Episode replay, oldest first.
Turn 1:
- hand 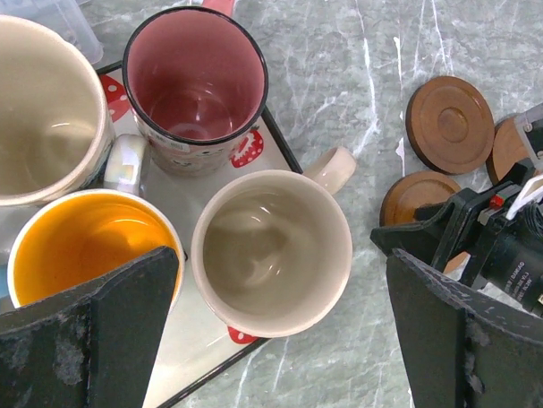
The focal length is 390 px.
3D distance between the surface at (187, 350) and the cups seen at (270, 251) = 10.8cm
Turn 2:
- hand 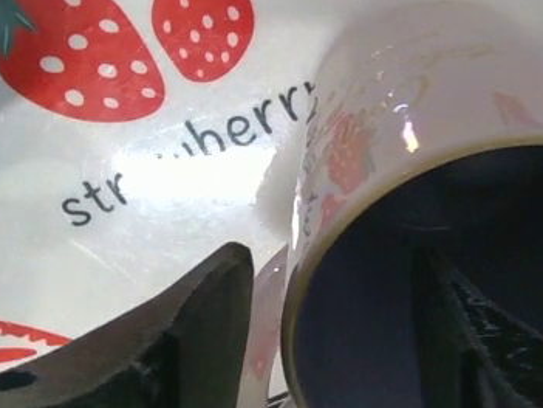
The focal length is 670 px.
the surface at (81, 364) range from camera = 8.5cm
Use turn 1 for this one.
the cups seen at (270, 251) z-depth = 34.1cm
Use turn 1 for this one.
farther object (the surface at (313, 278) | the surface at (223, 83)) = the surface at (223, 83)
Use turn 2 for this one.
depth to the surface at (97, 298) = 26.8cm
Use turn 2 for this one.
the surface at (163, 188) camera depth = 24.4cm
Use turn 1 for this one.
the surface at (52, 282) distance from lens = 24.6cm
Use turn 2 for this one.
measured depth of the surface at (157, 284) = 26.3cm
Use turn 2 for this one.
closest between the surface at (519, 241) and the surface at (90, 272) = the surface at (519, 241)
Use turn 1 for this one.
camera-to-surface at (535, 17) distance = 47.1cm
